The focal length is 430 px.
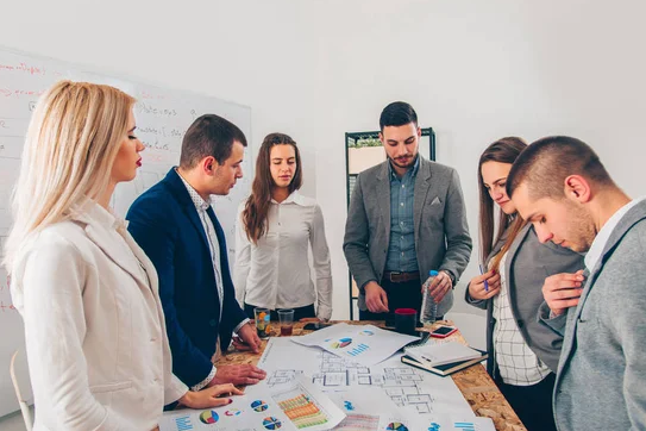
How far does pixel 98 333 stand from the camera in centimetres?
89

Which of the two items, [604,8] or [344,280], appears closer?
[604,8]

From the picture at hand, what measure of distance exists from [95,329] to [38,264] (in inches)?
6.7

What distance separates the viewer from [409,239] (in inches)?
92.0

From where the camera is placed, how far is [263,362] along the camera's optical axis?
141 cm

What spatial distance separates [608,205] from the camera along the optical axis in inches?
39.3

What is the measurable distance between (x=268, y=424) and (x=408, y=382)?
43cm

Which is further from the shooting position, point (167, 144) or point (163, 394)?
point (167, 144)

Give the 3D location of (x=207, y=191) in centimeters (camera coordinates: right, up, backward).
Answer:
(-43, 9, -163)

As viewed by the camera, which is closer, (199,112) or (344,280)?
(199,112)

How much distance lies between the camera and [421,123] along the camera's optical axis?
3.64 meters

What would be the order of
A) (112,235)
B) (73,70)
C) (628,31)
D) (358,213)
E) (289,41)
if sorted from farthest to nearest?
1. (289,41)
2. (628,31)
3. (358,213)
4. (73,70)
5. (112,235)

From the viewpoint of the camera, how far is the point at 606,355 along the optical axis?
0.89 meters

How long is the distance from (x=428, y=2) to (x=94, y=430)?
3.71m

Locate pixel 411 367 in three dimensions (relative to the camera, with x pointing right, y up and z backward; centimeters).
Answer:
(28, -47, -134)

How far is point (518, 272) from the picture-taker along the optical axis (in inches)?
55.9

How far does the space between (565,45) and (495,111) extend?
63 centimetres

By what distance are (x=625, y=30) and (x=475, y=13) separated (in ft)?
3.38

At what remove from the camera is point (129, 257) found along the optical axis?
3.40 feet

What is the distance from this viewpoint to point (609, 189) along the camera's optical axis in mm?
1006

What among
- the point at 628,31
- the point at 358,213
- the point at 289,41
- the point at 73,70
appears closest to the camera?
the point at 73,70

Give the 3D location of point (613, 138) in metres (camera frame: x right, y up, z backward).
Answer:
(2.02, 0.53, -3.00)

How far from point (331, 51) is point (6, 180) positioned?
2918mm
